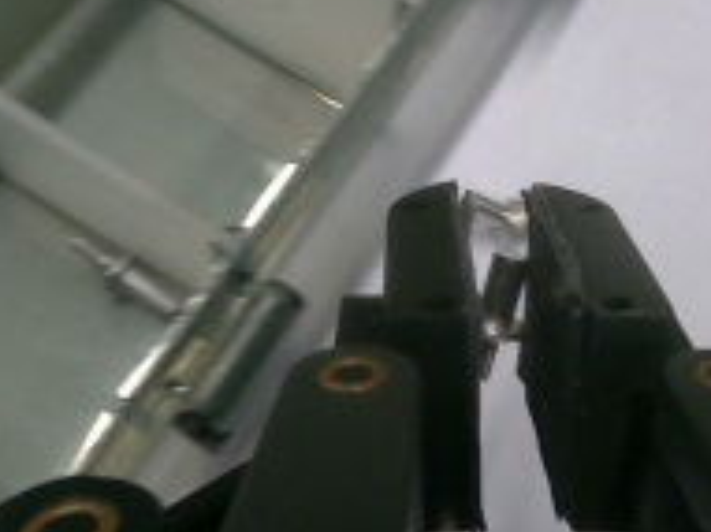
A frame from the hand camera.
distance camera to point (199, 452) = 14cm
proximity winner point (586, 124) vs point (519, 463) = Point (519, 463)
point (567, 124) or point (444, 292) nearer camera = Point (444, 292)
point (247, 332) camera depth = 12cm
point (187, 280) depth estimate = 15cm
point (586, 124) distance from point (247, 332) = 9cm
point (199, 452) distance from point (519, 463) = 6cm
